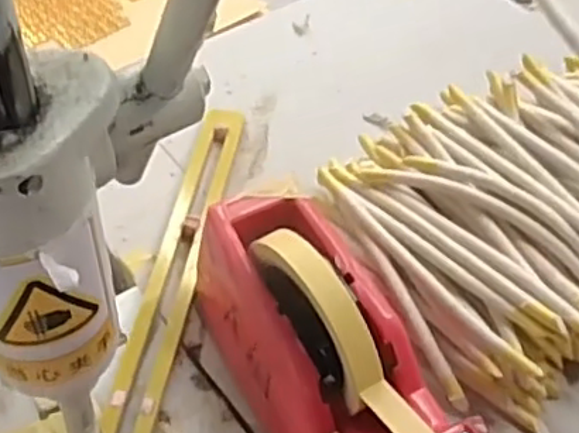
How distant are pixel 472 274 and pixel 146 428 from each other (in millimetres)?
214

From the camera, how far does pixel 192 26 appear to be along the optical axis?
28.7cm

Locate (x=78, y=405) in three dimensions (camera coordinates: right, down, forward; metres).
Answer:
(-0.104, 0.093, 0.388)

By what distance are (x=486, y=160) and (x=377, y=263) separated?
101mm

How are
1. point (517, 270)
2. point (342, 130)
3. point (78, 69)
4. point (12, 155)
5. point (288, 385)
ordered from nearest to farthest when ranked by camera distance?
point (12, 155), point (78, 69), point (288, 385), point (517, 270), point (342, 130)

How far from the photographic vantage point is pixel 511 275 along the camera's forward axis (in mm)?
487

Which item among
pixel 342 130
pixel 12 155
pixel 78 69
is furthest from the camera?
pixel 342 130

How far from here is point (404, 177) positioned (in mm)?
538

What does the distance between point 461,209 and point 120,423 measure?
248mm

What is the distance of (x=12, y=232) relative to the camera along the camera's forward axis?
245 millimetres

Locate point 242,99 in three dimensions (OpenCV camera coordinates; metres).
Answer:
(-0.038, -0.094, 0.643)

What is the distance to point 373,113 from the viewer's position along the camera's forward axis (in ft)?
2.100

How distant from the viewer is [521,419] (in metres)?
0.474

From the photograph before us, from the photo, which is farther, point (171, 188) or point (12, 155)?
point (171, 188)

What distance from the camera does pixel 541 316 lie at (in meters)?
0.466

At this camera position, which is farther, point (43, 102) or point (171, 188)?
point (171, 188)

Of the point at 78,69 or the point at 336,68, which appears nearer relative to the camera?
the point at 78,69

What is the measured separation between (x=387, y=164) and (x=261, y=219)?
13.9 cm

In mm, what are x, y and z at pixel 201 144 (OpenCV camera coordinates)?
(-67, -54, 602)

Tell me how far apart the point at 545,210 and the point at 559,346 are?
0.082 m

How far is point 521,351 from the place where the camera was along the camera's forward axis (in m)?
0.470

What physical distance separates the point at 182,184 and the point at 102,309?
283mm

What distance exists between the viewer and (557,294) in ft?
1.561
